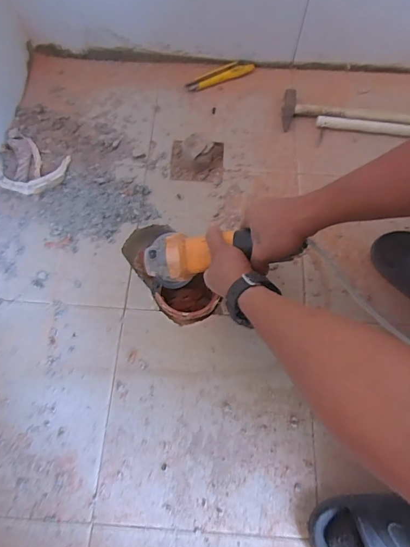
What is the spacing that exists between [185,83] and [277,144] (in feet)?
0.871

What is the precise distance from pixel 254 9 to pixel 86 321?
2.357 ft

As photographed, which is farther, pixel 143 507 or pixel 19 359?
pixel 19 359

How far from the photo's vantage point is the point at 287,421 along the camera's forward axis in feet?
1.705

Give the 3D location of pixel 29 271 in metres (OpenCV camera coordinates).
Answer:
(-0.308, -0.003, 0.620)

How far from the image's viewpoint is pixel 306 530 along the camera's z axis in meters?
0.466

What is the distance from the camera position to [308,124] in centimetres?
77.3

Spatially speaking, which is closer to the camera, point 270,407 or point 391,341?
point 391,341

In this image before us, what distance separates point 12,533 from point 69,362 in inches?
8.99

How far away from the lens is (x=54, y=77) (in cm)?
83.0

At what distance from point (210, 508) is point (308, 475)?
0.470ft

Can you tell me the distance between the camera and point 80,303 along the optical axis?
0.595 m

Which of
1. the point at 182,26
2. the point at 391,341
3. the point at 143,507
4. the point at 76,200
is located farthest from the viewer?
the point at 182,26

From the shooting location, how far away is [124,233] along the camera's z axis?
2.143 feet

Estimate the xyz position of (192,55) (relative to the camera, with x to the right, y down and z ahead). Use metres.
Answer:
(-0.030, -0.513, 0.850)

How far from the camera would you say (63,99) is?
81.9 centimetres

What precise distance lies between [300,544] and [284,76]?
0.907m

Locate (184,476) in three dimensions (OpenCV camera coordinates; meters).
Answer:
(-0.028, 0.283, 0.488)

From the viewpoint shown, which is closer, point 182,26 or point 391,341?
point 391,341

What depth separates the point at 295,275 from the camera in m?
0.618

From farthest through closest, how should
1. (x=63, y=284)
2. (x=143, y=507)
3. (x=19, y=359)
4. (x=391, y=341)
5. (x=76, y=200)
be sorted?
(x=76, y=200) > (x=63, y=284) > (x=19, y=359) > (x=143, y=507) > (x=391, y=341)

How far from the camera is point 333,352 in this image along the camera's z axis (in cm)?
28.9

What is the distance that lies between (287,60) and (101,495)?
94.4cm
